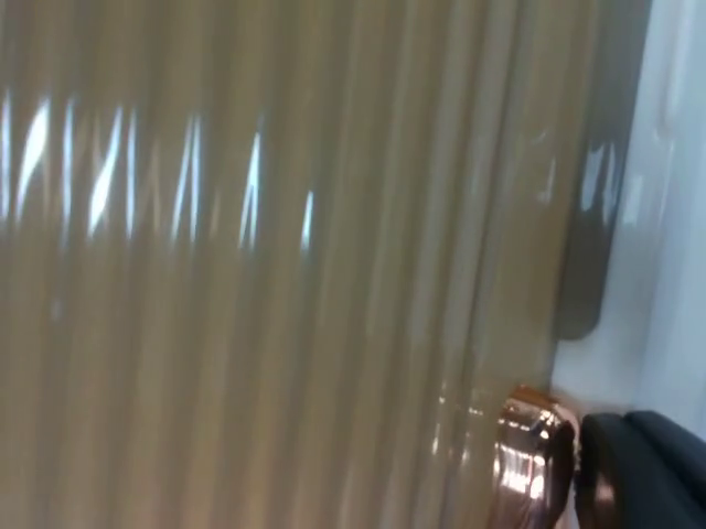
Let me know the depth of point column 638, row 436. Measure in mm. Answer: 106 millimetres
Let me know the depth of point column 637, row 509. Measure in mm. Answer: 86 millimetres
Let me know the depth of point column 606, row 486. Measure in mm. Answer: 101 millimetres
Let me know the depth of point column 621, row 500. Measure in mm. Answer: 89 millimetres
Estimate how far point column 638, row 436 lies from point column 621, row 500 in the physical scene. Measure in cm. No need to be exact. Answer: 2 centimetres
